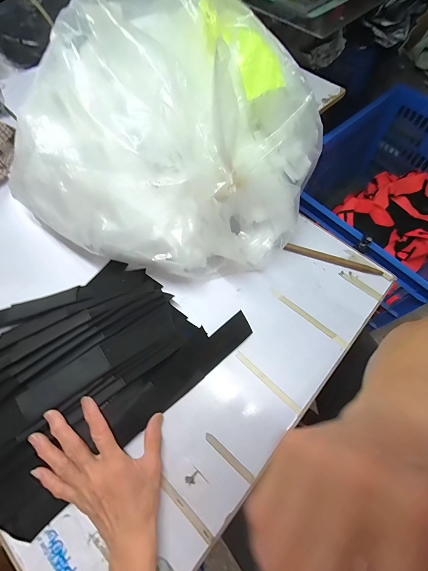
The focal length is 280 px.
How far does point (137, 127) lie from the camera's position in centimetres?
35.1

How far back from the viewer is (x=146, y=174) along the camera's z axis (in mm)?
364

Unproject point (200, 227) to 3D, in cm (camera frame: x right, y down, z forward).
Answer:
(-1.8, -8.4, 40.5)

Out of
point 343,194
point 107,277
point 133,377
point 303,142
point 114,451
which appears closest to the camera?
point 114,451

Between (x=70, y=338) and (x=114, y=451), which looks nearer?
(x=114, y=451)

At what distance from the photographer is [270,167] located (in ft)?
1.376

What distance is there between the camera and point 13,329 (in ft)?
1.406

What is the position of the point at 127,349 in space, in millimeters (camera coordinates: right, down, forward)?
(-114, 84, 376)

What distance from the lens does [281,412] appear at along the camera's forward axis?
1.257 feet

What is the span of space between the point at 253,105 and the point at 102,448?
478 mm

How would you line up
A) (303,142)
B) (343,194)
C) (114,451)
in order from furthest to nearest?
(343,194)
(303,142)
(114,451)

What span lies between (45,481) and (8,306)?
0.840ft

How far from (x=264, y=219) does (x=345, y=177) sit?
1.107 m

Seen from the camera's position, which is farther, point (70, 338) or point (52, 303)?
point (52, 303)

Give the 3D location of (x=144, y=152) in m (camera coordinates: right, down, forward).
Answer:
(-0.087, -0.169, 0.355)

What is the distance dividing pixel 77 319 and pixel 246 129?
14.16 inches

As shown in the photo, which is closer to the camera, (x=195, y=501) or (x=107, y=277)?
(x=195, y=501)

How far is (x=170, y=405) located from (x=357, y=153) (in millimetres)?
1391

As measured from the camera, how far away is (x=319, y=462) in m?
0.130

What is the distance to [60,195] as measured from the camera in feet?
1.321

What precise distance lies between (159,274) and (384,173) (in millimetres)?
1341

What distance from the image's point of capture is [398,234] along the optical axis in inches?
46.26

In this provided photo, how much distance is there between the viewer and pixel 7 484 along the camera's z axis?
1.111ft
